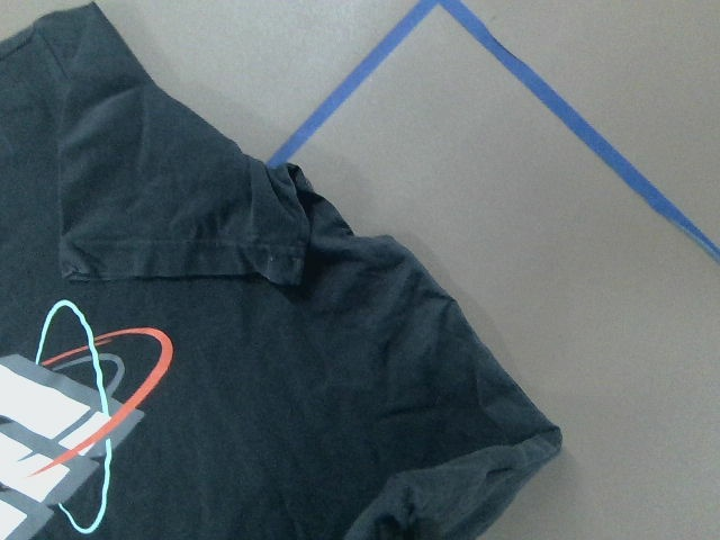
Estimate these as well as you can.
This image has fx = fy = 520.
pixel column 496, row 117 depth (from camera) (centimetres) = 32.7
pixel column 35, row 72 distance from lens (centimetres) = 38.4
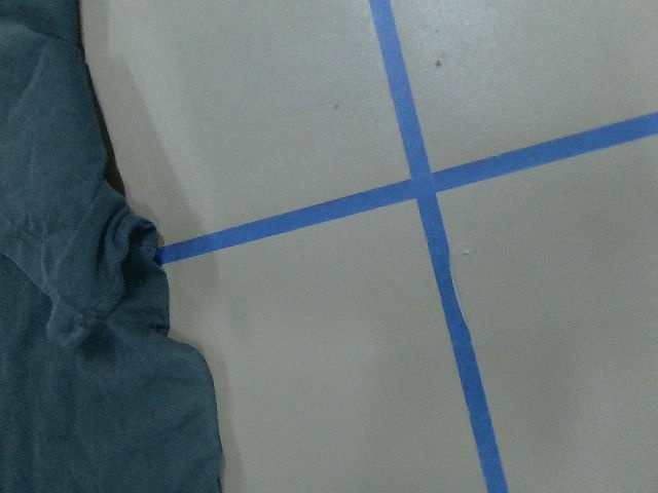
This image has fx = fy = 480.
pixel column 47, row 92 depth (from camera) (centimetres) = 26.3
pixel column 503, row 327 distance from lens (centimetres) = 22.9
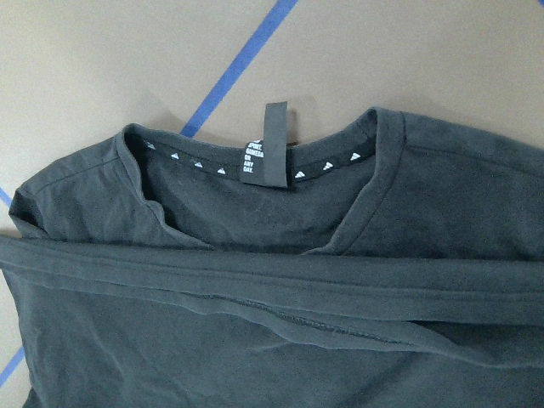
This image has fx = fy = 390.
pixel column 53, row 115 depth (from camera) (centimetres) = 32.0
pixel column 31, row 100 distance from lens (centimetres) = 32.4
